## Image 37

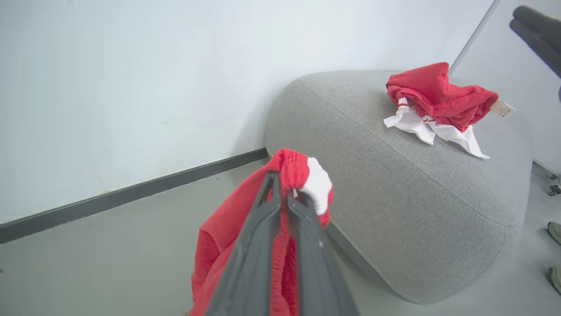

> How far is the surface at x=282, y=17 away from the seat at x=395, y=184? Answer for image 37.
41.2 centimeters
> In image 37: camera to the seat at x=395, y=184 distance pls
36.4 centimeters
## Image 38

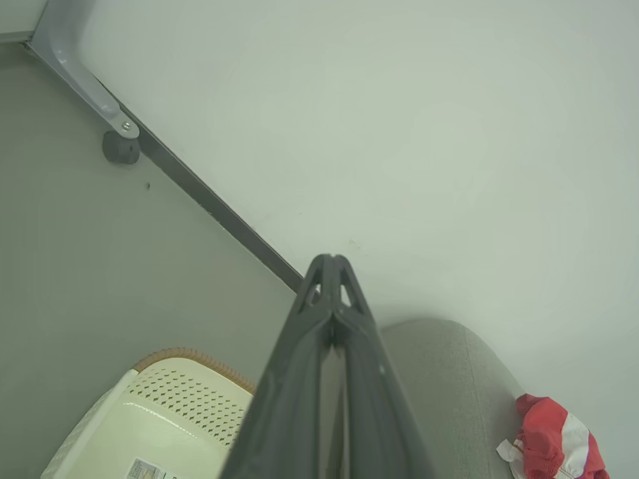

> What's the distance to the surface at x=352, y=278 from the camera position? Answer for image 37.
51.2 centimeters
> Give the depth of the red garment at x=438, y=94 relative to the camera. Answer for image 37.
34.3 centimeters
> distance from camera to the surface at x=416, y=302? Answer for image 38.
74.7 centimeters
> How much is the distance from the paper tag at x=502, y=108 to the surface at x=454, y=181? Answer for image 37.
14.6 centimeters
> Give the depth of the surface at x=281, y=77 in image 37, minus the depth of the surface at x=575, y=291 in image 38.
-8.7 centimeters
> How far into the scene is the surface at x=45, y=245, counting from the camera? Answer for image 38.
44.2 centimeters
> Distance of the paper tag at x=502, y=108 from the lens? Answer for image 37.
32.9 centimeters
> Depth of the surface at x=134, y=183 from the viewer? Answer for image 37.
49.2 centimeters
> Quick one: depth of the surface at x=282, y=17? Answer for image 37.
45.2 centimeters
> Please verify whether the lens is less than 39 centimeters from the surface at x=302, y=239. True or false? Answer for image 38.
False
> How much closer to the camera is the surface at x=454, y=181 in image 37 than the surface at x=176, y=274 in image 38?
25.0 centimeters
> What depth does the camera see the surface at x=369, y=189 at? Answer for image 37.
39.3 centimeters
